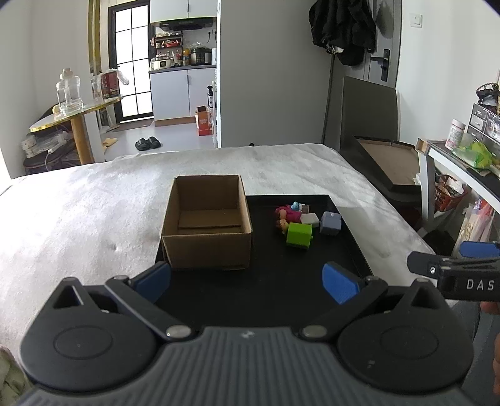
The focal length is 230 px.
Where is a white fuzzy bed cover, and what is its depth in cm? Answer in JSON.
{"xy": [89, 223], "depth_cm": 53.8}
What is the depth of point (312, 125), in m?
1.92
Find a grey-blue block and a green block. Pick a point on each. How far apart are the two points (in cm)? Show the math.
Grey-blue block: pixel (330, 226), depth ~ 49.6 cm
Green block: pixel (299, 236), depth ~ 46.2 cm
Difference across the image ~ 8.3 cm
Depth difference = 49.6 - 46.2 = 3.4 cm
Total distance = sqrt(difference across the image**2 + depth difference**2) = sqrt(8.3**2 + 3.4**2) = 9.0 cm
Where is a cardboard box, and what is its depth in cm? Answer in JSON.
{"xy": [207, 226], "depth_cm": 52.1}
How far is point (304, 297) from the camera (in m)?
0.38
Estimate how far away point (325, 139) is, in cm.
198.4
